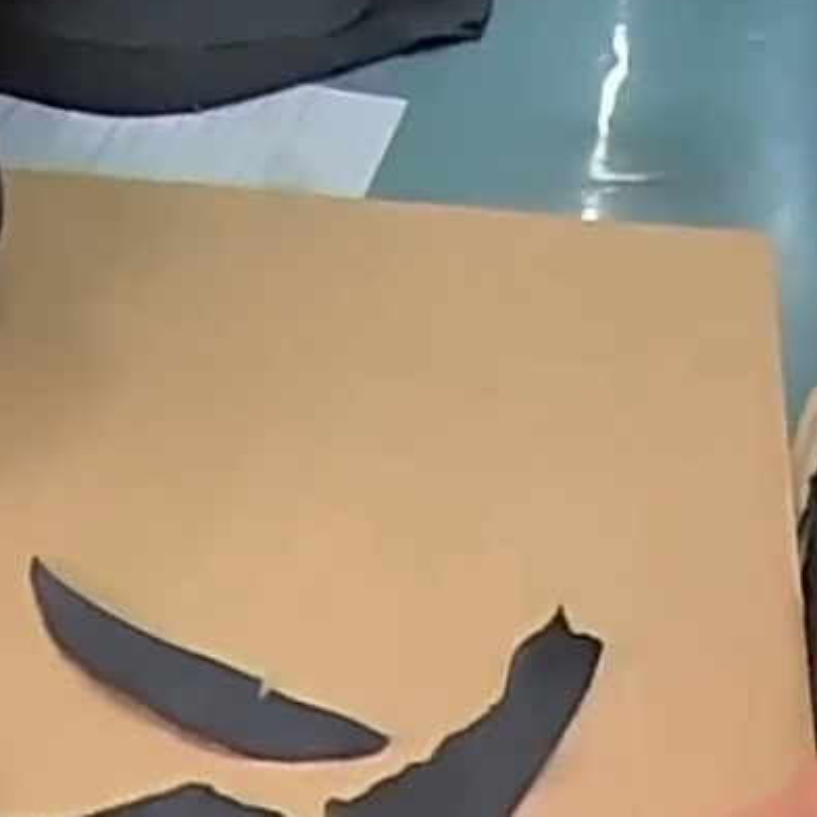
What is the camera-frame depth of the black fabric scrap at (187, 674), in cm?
34.3
